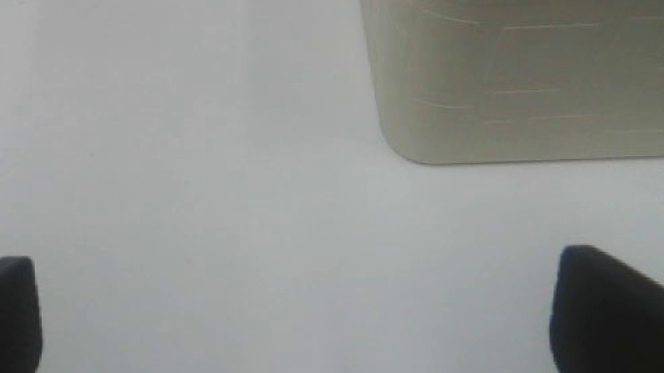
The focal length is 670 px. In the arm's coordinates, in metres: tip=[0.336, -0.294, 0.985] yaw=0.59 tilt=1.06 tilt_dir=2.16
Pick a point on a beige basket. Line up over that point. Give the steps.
Beige basket: at (534, 27)
Where the gripper would land: below the picture
Gap right in the picture ≈ 0.119 m
Gap up in the picture ≈ 0.187 m
Picture right, in the arm's axes = (cos(yaw), sin(yaw)) = (cos(0.59), sin(0.59)) = (0.831, 0.556)
Picture up, in the arm's axes = (-sin(yaw), cos(yaw)) = (-0.556, 0.831)
Move = gap right × picture right + gap up × picture up = 0.119 × (0.831, 0.556) + 0.187 × (-0.556, 0.831) = (-0.005, 0.222) m
New position = tip + move = (0.336, -0.294) + (-0.005, 0.222) = (0.331, -0.072) m
Distance to move = √((-0.005)² + 0.222²) = 0.222 m
Lined up to begin with (within 0.02 m)? 0.222 ≥ 0.02, so no
